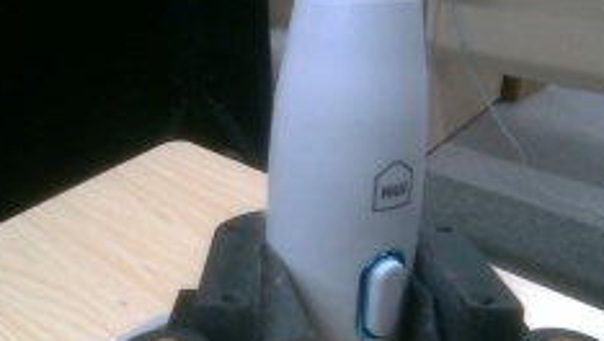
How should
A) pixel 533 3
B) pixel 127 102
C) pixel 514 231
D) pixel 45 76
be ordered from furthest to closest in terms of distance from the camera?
pixel 514 231 → pixel 533 3 → pixel 127 102 → pixel 45 76

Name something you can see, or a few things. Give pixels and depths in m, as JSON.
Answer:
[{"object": "electric toothbrush", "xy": [342, 207], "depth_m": 0.082}]

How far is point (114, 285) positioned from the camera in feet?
1.394

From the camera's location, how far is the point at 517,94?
2.108 metres

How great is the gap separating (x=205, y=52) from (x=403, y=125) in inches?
45.18

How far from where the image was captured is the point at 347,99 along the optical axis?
0.078 metres

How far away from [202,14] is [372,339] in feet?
3.728

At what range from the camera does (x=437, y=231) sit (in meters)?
0.096

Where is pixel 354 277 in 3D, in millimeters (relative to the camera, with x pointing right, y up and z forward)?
(8, -16, 85)

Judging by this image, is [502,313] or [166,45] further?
[166,45]

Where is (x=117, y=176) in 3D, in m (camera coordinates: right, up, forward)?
(-0.188, -0.007, 0.566)

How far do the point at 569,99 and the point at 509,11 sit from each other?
0.828 metres

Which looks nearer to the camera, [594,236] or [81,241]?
[81,241]

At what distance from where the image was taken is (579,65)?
1.418 m

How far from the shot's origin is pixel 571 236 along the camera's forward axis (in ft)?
4.909

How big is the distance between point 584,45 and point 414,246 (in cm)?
149.0

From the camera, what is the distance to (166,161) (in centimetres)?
58.8

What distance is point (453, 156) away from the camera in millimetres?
1826
